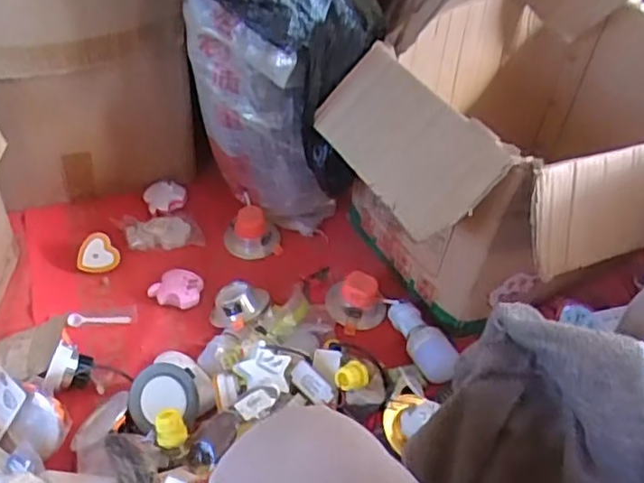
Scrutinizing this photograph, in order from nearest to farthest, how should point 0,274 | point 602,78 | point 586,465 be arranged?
point 586,465 < point 0,274 < point 602,78

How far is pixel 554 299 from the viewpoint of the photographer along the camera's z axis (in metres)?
1.08

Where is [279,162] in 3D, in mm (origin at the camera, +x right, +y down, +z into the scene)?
(-71, -131, 1048)

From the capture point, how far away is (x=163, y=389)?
32.45 inches

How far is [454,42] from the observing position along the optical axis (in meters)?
0.99

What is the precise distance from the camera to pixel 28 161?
42.25 inches

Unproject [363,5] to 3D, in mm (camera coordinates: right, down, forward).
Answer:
(61, -351, 959)

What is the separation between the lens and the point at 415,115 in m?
0.84

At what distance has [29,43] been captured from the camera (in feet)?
3.06

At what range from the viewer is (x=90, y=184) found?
45.92 inches

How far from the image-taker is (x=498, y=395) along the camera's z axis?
0.49m

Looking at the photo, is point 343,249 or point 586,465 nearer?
point 586,465

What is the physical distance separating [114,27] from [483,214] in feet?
2.04

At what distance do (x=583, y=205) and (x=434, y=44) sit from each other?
32.2 cm

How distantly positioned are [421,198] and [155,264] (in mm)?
476

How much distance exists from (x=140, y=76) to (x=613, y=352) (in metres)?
0.85

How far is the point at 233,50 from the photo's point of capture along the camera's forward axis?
869 mm

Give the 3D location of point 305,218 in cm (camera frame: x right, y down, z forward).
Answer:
(-3.2, -4.3, 120.6)

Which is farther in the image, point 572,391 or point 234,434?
point 234,434

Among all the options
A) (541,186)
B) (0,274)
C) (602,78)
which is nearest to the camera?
(541,186)

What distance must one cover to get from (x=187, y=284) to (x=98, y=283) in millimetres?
159

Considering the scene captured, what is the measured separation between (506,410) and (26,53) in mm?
816

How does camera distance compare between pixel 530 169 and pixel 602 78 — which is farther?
pixel 602 78
